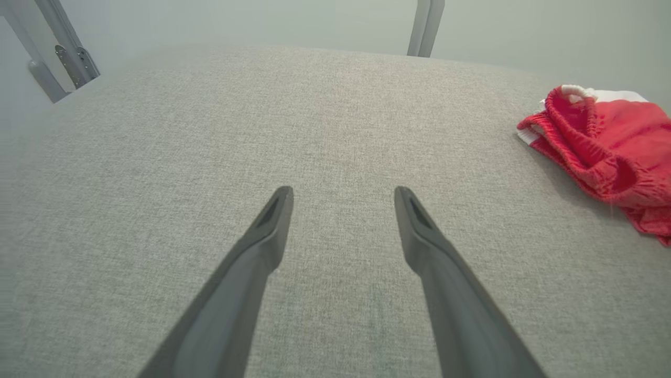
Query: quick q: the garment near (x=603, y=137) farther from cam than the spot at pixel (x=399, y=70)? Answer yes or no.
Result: no
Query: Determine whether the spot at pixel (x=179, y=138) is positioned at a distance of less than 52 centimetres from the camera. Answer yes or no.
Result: yes
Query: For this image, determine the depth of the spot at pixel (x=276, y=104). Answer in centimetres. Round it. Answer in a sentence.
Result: Seen from the camera, the spot at pixel (x=276, y=104) lies at a depth of 26 centimetres.
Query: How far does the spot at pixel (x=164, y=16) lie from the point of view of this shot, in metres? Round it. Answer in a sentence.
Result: The distance between the lens and the spot at pixel (x=164, y=16) is 0.68 metres.
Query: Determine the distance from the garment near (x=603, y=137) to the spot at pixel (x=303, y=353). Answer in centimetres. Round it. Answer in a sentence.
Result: The real-world distance between the garment near (x=603, y=137) and the spot at pixel (x=303, y=353) is approximately 28 centimetres.
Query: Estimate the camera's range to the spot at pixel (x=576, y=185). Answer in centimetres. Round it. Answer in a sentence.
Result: Looking through the camera, the spot at pixel (x=576, y=185) is about 20 centimetres away.
